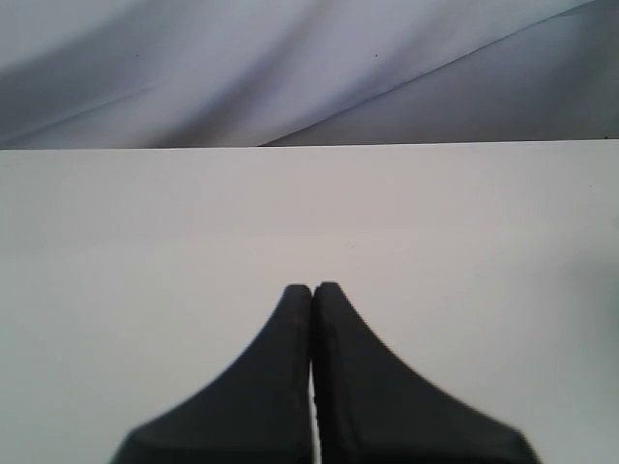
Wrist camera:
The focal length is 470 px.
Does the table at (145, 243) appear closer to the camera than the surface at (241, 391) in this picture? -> nope
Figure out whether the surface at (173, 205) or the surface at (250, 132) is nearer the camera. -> the surface at (173, 205)
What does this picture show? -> It shows a dark two-fingered gripper over an empty, pale flat surface, with draped grey material behind it.
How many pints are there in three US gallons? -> There are 24 US pints in three US gallons.
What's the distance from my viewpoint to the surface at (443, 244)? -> 0.486 m
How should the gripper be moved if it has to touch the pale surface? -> Lower it slowly and stop at light contact, so the fingertips don't scrape the surface or get bent.
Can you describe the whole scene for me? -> A plain, pale flat surface, like a tabletop, fills most of the view, with nothing resting on it. Behind its straight far edge is grey material with soft folds, like a curtain or sheet. Two dark gripper fingers reach in from the bottom, close together at their tips, and there is a faint shadow at the right.
